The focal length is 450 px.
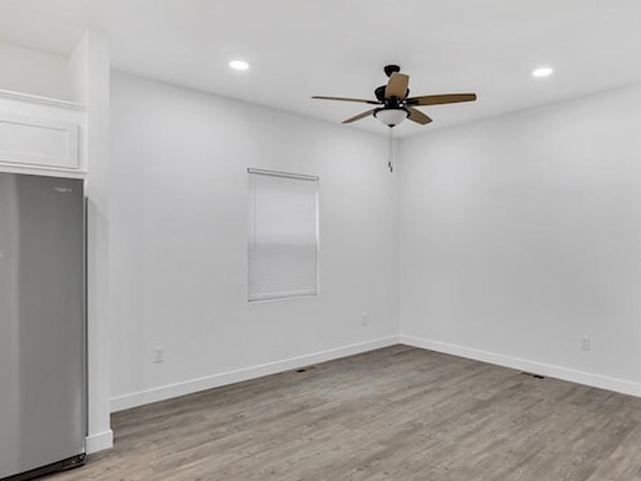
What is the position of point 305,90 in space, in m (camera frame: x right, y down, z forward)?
(-0.13, -1.44, 4.32)

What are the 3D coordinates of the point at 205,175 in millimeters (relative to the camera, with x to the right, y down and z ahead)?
(-1104, -638, 4473)

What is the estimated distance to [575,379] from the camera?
4.34 m

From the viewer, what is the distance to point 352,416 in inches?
144

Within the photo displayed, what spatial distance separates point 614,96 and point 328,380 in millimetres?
3975

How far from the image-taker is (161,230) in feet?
13.8

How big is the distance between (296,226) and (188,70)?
2.00 meters

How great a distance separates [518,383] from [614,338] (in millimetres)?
1007

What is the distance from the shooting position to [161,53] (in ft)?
11.7

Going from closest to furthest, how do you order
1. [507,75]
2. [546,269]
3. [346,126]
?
[507,75] < [546,269] < [346,126]

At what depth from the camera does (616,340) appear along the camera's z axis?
13.3ft

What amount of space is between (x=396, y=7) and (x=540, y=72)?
5.66 ft

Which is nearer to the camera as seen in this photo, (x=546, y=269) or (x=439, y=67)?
(x=439, y=67)

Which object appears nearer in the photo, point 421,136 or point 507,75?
point 507,75

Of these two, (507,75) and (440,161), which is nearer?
(507,75)

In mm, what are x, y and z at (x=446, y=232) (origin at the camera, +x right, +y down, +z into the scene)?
(1620, -108, 5575)

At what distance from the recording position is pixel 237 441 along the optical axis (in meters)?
3.27

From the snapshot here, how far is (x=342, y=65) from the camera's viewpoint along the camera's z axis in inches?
145

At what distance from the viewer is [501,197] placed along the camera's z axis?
5002 millimetres

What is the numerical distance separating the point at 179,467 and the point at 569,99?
15.5ft

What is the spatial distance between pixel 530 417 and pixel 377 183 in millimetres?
3427

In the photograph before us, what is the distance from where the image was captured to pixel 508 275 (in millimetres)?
4932

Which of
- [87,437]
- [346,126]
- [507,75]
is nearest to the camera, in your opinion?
[87,437]
